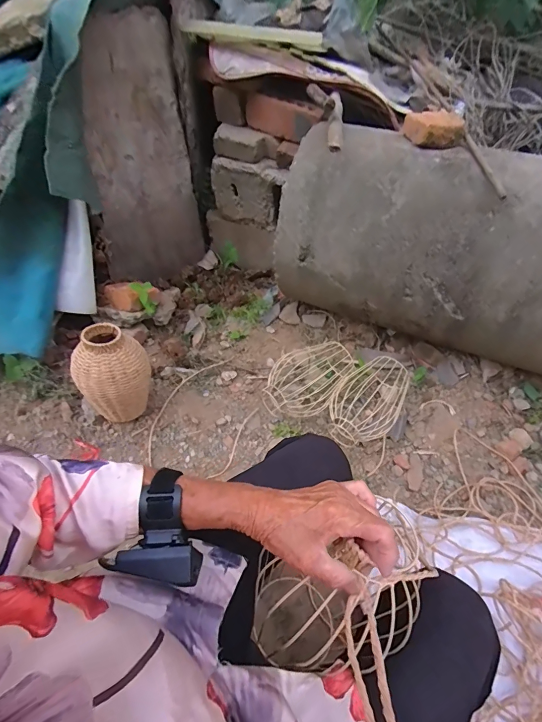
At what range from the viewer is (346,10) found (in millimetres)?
1168

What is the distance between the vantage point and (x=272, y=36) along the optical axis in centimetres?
109.0

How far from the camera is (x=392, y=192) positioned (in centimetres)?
87.5

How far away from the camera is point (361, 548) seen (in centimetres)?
30.4

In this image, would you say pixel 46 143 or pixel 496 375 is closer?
pixel 46 143

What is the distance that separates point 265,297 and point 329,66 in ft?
2.258

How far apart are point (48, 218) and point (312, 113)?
2.547 ft

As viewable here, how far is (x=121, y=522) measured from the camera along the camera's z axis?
12.07 inches

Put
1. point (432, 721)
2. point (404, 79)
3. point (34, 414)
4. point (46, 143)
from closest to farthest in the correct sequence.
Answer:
point (432, 721)
point (46, 143)
point (34, 414)
point (404, 79)

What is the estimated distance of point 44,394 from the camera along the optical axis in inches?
42.63

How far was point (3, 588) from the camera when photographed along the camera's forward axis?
0.695ft

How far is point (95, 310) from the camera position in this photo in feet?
3.821

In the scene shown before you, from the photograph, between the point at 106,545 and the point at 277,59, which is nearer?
the point at 106,545

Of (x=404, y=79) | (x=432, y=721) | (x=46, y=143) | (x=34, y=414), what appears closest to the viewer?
(x=432, y=721)

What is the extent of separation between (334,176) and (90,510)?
908 millimetres

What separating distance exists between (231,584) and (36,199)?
97.8 cm

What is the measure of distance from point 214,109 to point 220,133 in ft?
0.329

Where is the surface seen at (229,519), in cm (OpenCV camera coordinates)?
(-3.6, 14.2, 31.0)

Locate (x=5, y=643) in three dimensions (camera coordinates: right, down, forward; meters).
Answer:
(-0.138, 0.148, 0.183)

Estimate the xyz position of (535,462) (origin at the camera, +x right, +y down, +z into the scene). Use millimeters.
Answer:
(716, 278, 915)

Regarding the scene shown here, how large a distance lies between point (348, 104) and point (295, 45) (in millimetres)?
234

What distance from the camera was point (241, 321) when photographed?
1.276 m

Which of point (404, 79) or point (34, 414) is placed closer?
point (34, 414)
